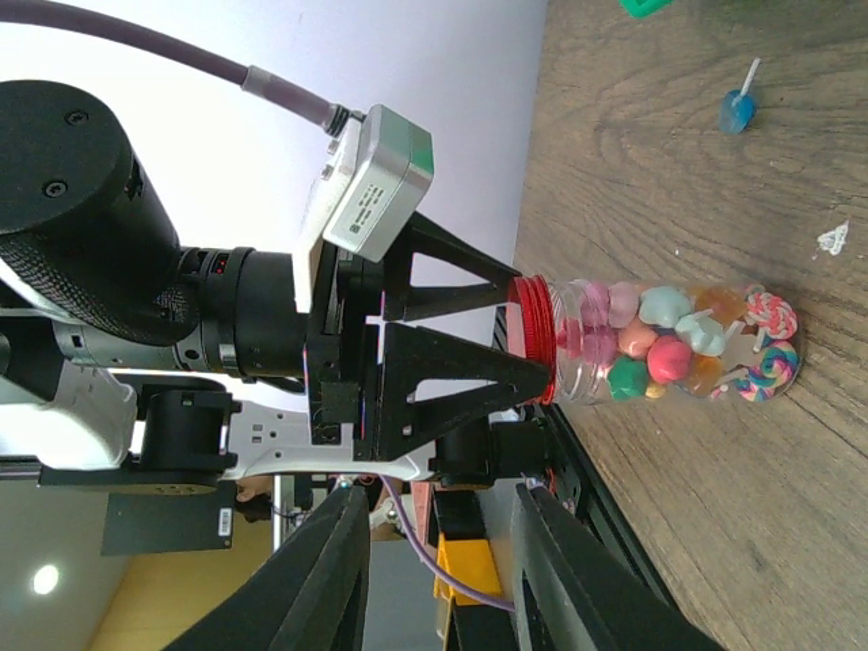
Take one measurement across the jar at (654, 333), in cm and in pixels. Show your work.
True span ≈ 5.8 cm
Opposite edges: (654, 282), (654, 399)
Apparent span = 399 - 282 = 117 px
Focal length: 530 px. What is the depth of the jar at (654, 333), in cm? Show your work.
Depth = focal length * true span / apparent span = 530 * 5.8 / 117 = 26.3 cm
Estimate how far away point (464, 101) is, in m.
0.715
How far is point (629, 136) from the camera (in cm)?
42.9
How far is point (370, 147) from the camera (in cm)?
17.1
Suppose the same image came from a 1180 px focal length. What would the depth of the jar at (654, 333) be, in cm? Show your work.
Depth = focal length * true span / apparent span = 1180 * 5.8 / 117 = 58.5 cm
